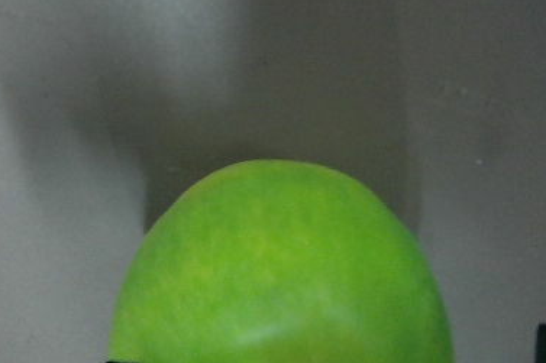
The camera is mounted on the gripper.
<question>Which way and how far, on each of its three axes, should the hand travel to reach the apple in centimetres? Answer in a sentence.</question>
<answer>The apple is 1.1cm to the left, 2.0cm up and 3.3cm back.</answer>
